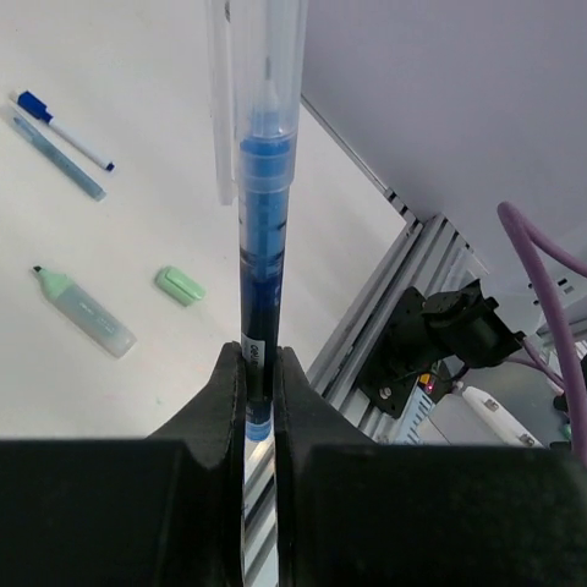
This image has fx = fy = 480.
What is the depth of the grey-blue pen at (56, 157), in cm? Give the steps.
True span ≈ 12.3 cm
Edge pixels: (1, 108), (102, 198)
Apparent span = √((102 − 1)² + (198 − 108)²) = 135 px
Distance = focal length × true span / apparent span = 480 × 12.3 / 135 = 43.7 cm
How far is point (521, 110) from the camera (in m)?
0.67
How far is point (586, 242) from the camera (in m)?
0.43
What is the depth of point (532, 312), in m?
0.47
